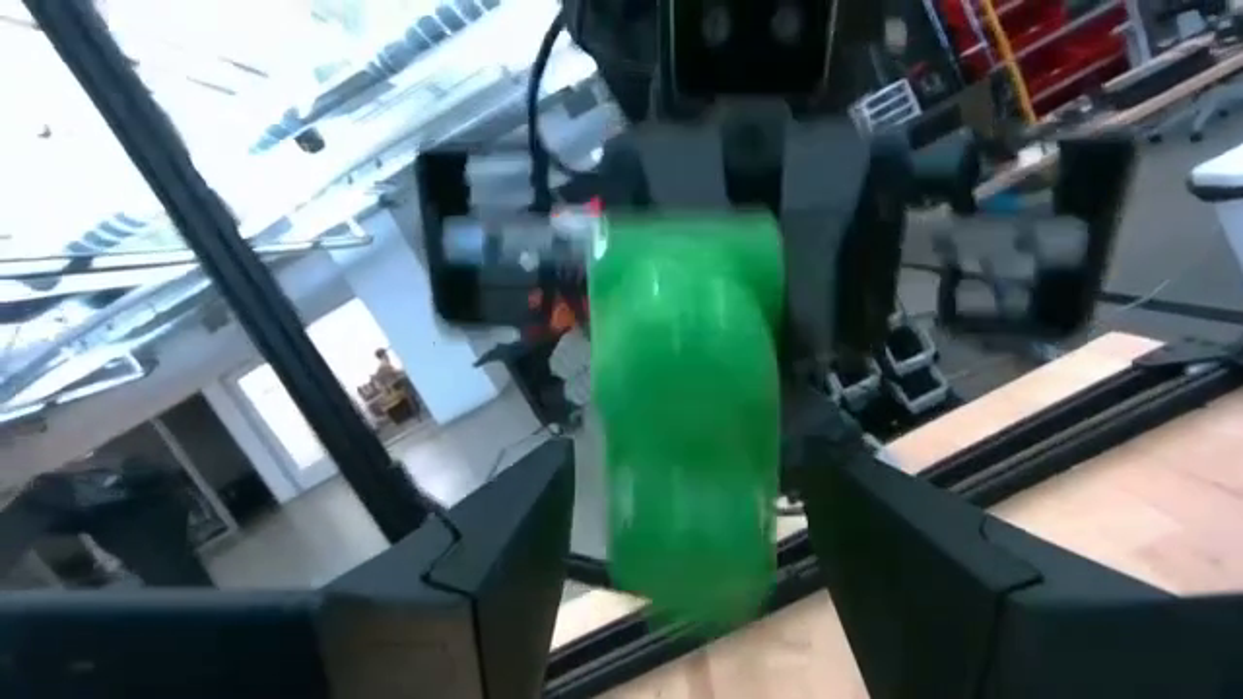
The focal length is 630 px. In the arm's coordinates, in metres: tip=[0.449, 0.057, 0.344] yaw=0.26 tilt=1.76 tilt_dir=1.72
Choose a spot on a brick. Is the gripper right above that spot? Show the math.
Brick: pixel (678, 389)
Going straight down, the gripper lands at: (685, 461)
Error right in the image ≈ 0.006 m
Error up in the image ≈ -0.016 m (measured in the arm's xy plane; from this camera angle, the point appears above the landing spot)
Image right, in the arm's axes = (cos(yaw), sin(yaw)) = (cos(0.26), sin(0.26)) = (0.966, 0.257)
Image up, in the arm's axes = (-sin(yaw), cos(yaw)) = (-0.257, 0.966)
Move = error right · image right + error up · image up = 0.006 · (0.966, 0.257) + (-0.016) · (-0.257, 0.966) = (0.010, -0.014) m
New position = tip + move = (0.449, 0.057) + (0.010, -0.014) = (0.459, 0.043) m
Distance to move = √(0.010² + (-0.014)²) = 0.017 m
Lined up (within 0.02 m)? 0.017 < 0.02, so yes
